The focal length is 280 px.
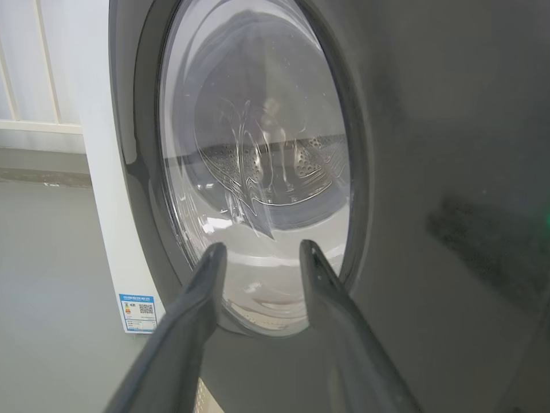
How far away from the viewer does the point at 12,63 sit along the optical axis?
2.992 feet

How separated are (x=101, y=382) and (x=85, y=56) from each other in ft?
1.712

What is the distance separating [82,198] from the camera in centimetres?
96.6

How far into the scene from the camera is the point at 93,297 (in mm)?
626

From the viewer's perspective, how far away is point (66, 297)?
61.6 cm

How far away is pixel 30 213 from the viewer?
0.848m

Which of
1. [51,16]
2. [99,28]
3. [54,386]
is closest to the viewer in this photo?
[99,28]

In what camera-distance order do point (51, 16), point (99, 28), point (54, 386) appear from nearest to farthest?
point (99, 28)
point (54, 386)
point (51, 16)

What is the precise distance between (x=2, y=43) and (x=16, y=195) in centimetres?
52.1

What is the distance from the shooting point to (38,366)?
488mm

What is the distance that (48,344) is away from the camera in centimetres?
52.3

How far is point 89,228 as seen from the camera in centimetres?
83.1

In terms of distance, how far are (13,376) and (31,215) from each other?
0.546m

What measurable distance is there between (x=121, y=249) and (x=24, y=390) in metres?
0.289

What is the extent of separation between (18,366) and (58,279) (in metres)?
0.215

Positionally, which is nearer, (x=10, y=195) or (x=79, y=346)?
(x=79, y=346)

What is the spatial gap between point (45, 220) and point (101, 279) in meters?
0.347

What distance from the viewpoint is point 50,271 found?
0.670 m

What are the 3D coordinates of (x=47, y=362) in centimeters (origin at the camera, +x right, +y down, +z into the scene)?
(-41.2, 28.4, 49.7)

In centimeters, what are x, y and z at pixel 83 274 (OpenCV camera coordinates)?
(-46.7, 16.5, 67.8)

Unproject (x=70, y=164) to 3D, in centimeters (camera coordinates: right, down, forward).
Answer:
(-79.1, -16.2, 106.1)

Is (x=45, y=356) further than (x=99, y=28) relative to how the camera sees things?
Yes
